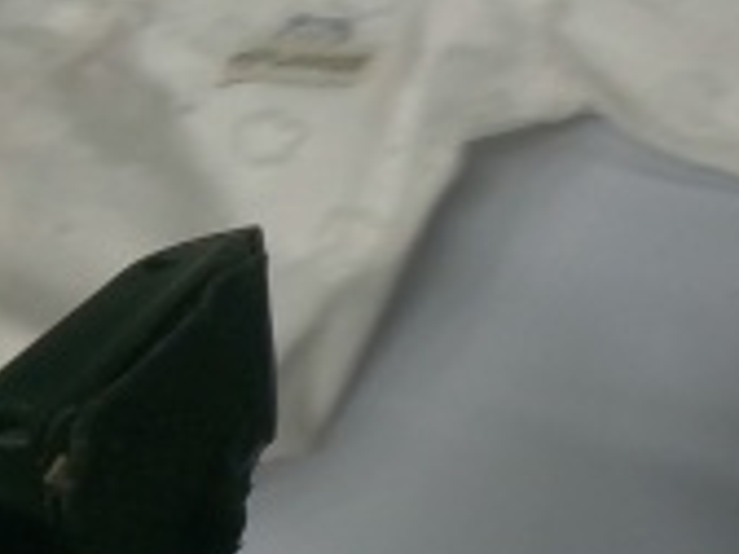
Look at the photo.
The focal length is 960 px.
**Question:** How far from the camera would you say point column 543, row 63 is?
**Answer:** 19.9 cm.

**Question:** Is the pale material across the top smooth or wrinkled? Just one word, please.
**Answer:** Wrinkled

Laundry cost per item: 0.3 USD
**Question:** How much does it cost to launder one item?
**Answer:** It costs 0.3 USD to launder one item.

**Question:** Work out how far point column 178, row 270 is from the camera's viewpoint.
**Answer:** 8.7 cm.

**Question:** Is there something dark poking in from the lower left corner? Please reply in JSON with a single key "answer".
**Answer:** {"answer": "yes"}

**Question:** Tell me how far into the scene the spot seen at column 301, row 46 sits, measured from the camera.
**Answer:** 22.5 cm.

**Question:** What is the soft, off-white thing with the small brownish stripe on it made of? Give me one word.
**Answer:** Fabric

